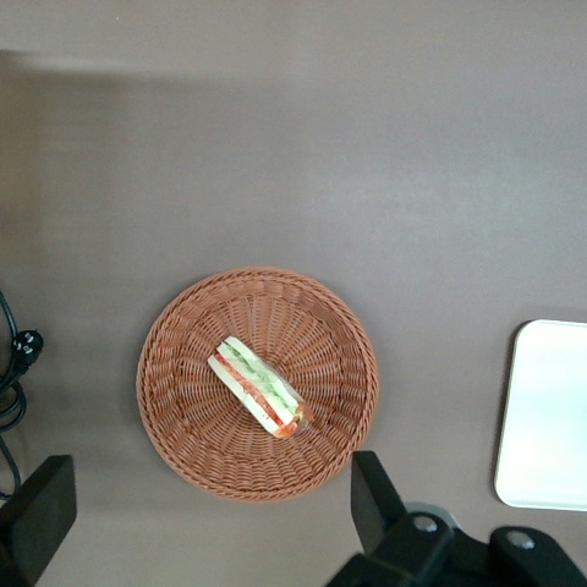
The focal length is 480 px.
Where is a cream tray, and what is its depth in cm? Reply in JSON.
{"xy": [566, 417], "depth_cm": 65.7}
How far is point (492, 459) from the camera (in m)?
0.66
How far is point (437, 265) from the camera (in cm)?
63.0
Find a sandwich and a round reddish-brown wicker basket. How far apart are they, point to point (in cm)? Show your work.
Sandwich: pixel (262, 389), depth ≈ 53.3 cm
Round reddish-brown wicker basket: pixel (187, 427), depth ≈ 61.5 cm
Difference in the image plane ≈ 11.9 cm
Depth difference = 61.5 − 53.3 = 8.2 cm
Distance = √(difference in the image plane² + depth difference²) = √(11.9² + 8.2²) = 14.5 cm
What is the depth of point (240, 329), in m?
0.61
